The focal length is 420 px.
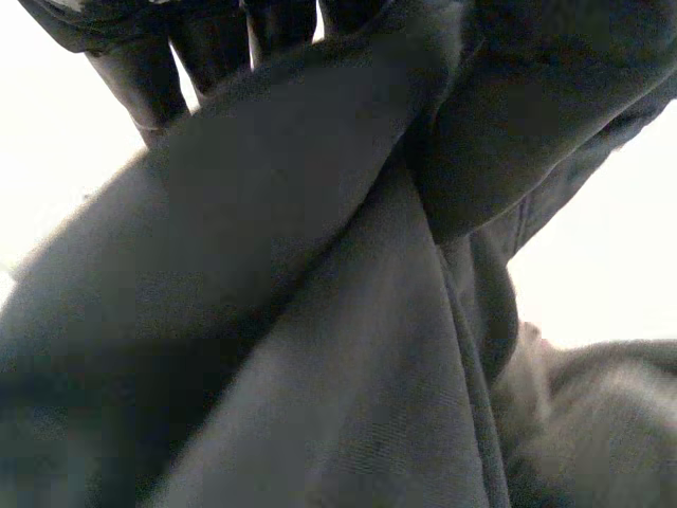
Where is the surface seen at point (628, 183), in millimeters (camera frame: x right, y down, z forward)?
(303, -77, 430)

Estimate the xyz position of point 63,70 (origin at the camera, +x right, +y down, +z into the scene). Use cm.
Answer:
(-32.1, -21.8, 47.9)

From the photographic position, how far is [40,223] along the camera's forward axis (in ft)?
1.54

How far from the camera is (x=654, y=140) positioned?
0.44 m

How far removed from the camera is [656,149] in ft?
1.40

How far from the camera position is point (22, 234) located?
1.538 feet

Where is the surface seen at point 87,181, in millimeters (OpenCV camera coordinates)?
(-291, -88, 475)

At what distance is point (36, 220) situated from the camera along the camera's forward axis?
1.543 ft

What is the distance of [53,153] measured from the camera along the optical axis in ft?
1.56

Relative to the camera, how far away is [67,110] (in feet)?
1.57

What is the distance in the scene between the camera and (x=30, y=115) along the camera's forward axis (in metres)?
0.47

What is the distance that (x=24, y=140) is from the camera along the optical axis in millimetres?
474
